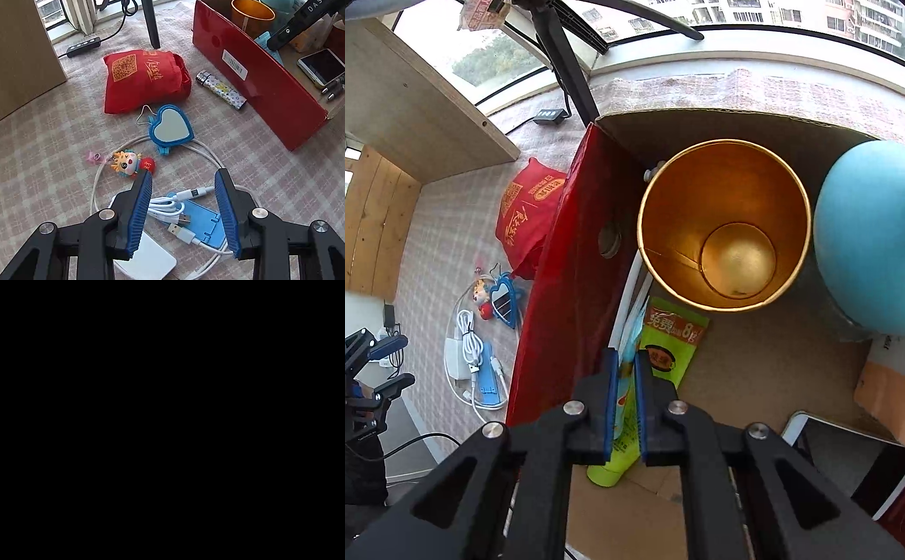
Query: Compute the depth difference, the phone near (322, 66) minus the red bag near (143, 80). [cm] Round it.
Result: Approx. 6cm.
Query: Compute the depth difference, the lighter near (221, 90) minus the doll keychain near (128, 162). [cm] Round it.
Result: Approx. 5cm.
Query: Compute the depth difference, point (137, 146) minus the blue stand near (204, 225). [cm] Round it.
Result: Approx. 5cm.
